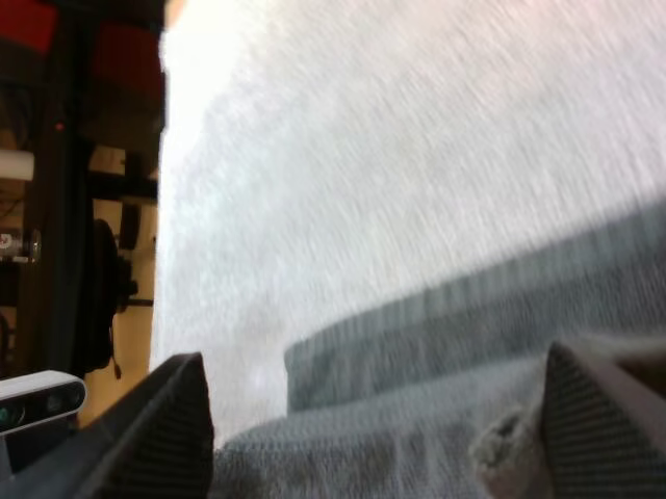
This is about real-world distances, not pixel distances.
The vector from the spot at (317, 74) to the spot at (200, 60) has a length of 240 millimetres.
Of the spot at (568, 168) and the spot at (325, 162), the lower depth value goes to the spot at (568, 168).
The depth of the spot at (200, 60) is 577 millimetres.
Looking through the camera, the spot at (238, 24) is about 498 millimetres away.
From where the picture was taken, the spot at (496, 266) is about 238 millimetres away.
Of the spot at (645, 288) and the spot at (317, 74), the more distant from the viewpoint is the spot at (317, 74).
